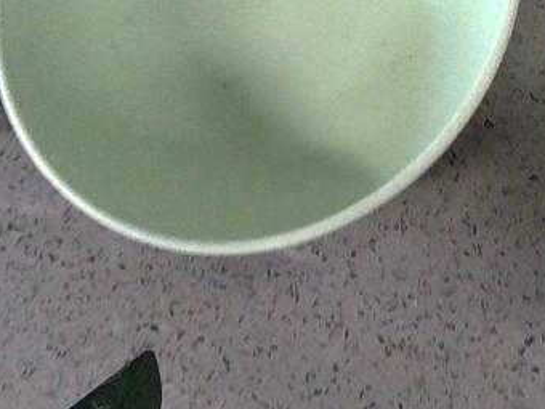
From the camera's view, is the green bowl @ (249, 29) to the left of my hand?

yep

Which vertical direction in image space increases the gripper's clearance from the green bowl @ (249, 29)?

down

